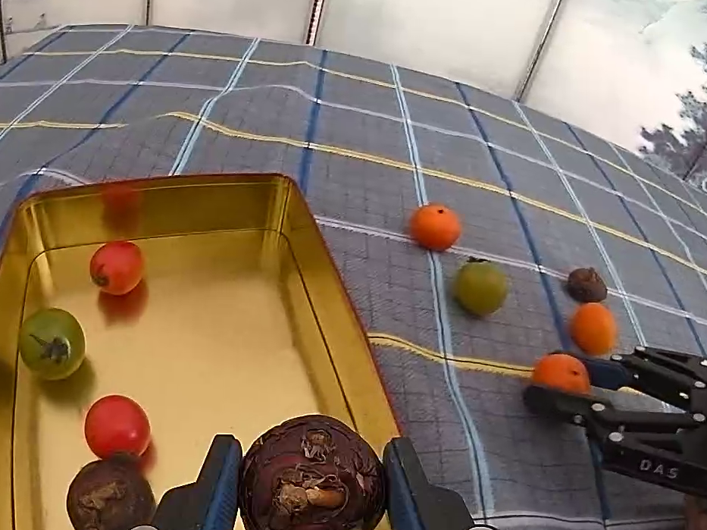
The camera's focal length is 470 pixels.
### Suppose a depth-based mist overlay is applied to the picture. Which of the dark brown wrinkled fruit near x=314, y=493 or the orange fruit near x=436, y=225 would be hidden more by the mist?
the orange fruit

### If this photo were rotated a quarter turn clockwise, would the orange fruit near x=436, y=225 end up below or above the dark brown wrinkled fruit near x=314, y=493?
below

### Suppose a cable pulls the dark brown wrinkled fruit near x=314, y=493 and the orange fruit near x=436, y=225 toward the lens at the same speed. Does the dark brown wrinkled fruit near x=314, y=493 arrive first?
yes

### To shift a digital zoom from framing the dark brown wrinkled fruit near x=314, y=493 to framing the orange fruit near x=436, y=225, which horizontal direction must the view pan in the image, left or right?
right

